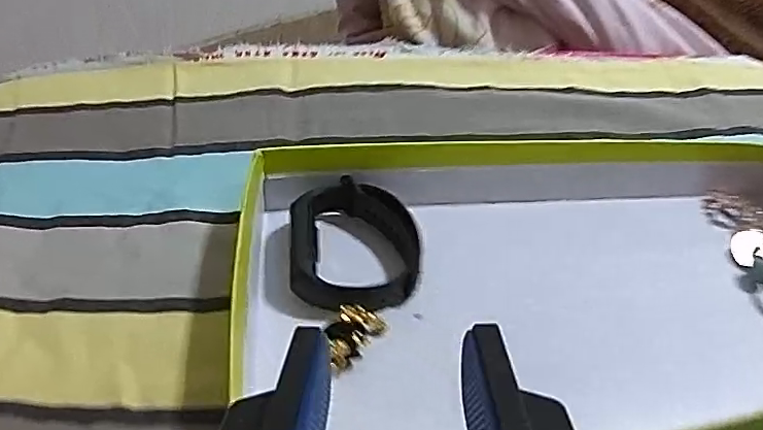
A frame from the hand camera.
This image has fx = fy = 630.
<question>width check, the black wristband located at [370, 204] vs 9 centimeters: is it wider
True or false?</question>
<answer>False.</answer>
